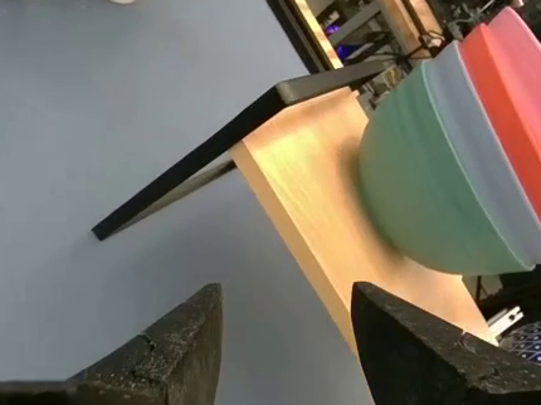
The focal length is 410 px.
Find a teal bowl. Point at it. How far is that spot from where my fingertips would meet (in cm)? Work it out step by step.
Where the fingertips would meet: at (288, 301), depth ≈ 11.0 cm
Teal bowl: at (429, 218), depth ≈ 23.7 cm
Ahead = object depth − fingertip depth = 23.7 − 11.0 = 12.7 cm
Right of the fingertips ≈ 9.5 cm
Down from the fingertips ≈ -2.6 cm
Distance = √(ahead² + right² + down²) = √(12.7² + 9.5² + (-2.6)²) = 16.1 cm
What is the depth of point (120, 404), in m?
0.043
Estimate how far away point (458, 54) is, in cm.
22.1
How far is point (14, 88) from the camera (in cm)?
30.2
